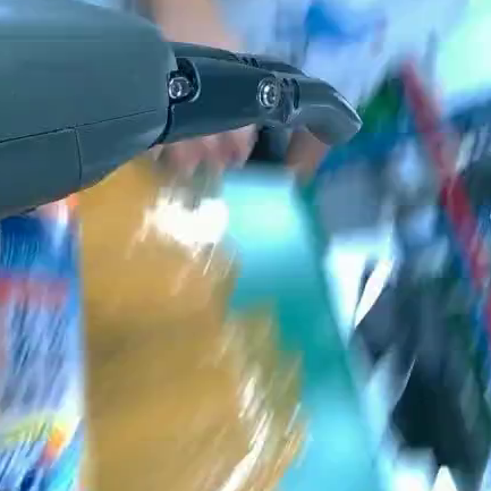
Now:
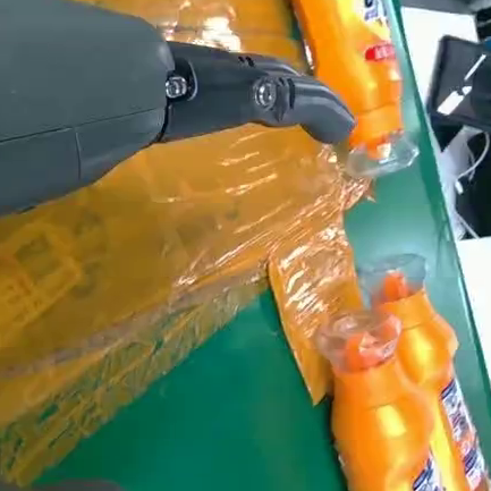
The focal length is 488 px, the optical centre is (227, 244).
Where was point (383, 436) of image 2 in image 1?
out of view
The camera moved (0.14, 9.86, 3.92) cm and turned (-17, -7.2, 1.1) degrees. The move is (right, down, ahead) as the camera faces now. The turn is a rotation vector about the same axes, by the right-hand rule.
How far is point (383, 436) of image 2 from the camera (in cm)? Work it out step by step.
Same point in image 1: out of view, so can't triangulate
Depth: about 33.0 cm
